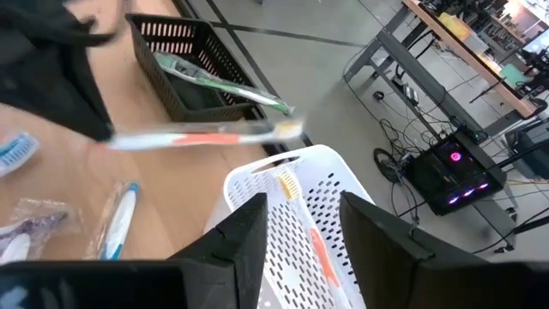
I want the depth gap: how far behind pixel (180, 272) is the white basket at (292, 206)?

around 23.5 cm

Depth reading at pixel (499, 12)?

around 266.4 cm

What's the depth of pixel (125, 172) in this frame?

around 26.4 cm

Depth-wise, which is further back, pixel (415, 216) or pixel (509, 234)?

pixel (509, 234)

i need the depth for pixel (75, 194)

around 23.1 cm

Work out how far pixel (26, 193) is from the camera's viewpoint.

around 21.5 cm

